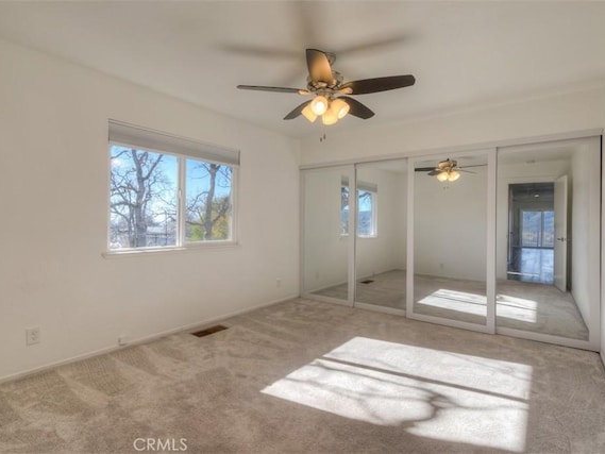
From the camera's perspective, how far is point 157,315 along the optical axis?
10.9 ft

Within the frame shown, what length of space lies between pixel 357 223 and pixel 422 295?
127 centimetres

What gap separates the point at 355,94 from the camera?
2458 mm

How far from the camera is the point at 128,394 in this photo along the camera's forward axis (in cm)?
222

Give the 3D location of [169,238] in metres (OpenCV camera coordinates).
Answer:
(-1.41, 0.12, 3.48)

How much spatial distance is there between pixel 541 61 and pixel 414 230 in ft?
6.87

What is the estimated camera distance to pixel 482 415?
80.4 inches

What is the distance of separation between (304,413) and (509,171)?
330 cm

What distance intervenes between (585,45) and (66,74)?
396 centimetres

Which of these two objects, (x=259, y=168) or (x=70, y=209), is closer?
(x=70, y=209)

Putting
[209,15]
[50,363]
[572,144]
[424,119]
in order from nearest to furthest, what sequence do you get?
[209,15], [50,363], [572,144], [424,119]

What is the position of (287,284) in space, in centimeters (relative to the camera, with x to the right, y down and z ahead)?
(-22, 86, 493)

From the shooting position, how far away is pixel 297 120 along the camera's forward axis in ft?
13.6

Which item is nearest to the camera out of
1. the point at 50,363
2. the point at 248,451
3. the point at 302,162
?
the point at 248,451

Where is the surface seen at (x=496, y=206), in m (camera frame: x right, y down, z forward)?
(2.12, -0.22, 3.59)

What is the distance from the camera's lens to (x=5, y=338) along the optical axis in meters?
2.38

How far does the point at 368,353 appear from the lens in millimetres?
2985

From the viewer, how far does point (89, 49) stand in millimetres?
2468

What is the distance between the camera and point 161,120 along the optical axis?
3285mm

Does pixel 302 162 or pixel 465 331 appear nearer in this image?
pixel 465 331

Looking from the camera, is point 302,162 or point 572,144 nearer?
point 572,144

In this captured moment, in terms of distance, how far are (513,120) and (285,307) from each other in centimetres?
344

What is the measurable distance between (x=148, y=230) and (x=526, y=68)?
146 inches
